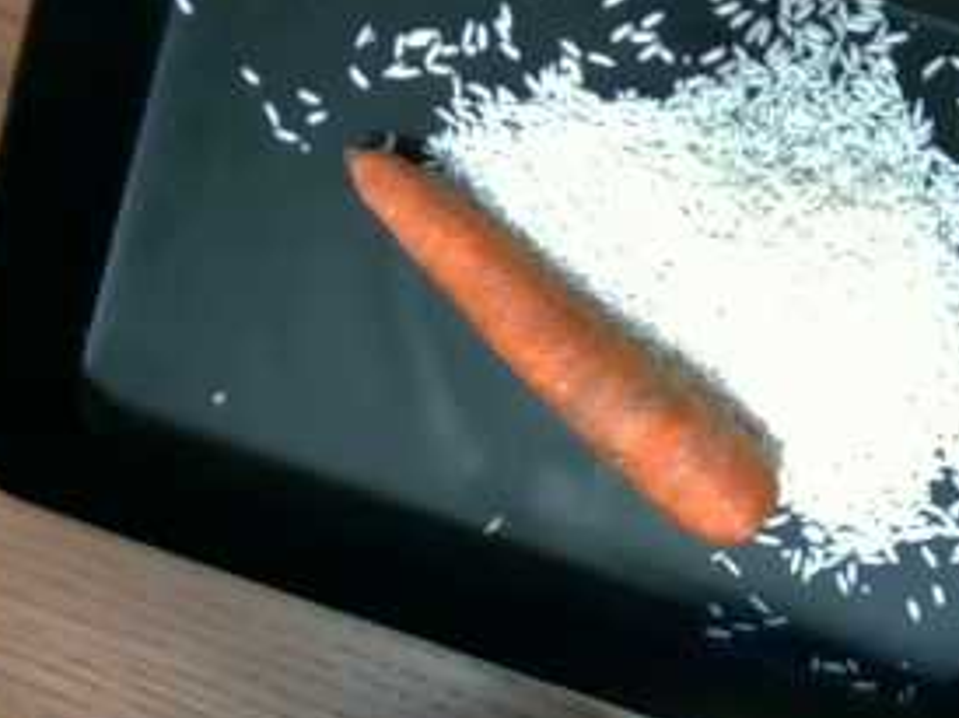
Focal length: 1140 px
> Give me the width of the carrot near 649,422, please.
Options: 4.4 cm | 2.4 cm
2.4 cm
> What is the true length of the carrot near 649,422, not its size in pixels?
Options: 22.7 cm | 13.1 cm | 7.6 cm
13.1 cm
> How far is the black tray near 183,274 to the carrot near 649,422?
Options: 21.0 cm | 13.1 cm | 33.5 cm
13.1 cm
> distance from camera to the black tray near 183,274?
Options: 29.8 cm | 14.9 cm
29.8 cm
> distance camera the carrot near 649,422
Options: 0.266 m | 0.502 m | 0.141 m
0.266 m
